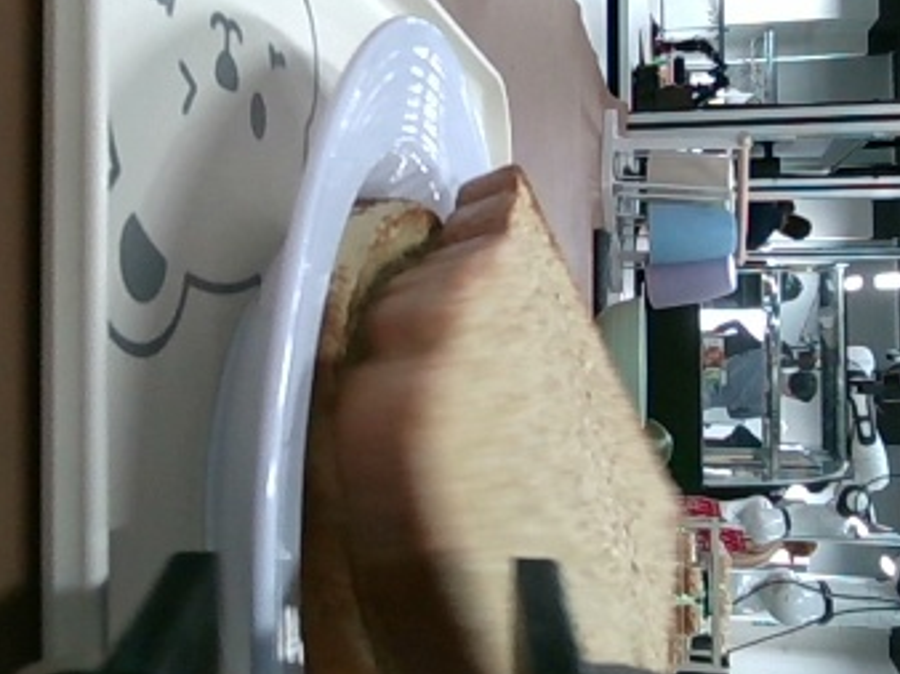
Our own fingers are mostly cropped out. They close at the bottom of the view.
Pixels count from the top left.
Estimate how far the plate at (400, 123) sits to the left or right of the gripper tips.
0.4 centimetres right, approximately.
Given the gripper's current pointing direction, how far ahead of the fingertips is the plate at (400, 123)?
It's 7.8 centimetres.
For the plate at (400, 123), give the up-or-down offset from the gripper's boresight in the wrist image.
Shift 8.5 centimetres up to line up.
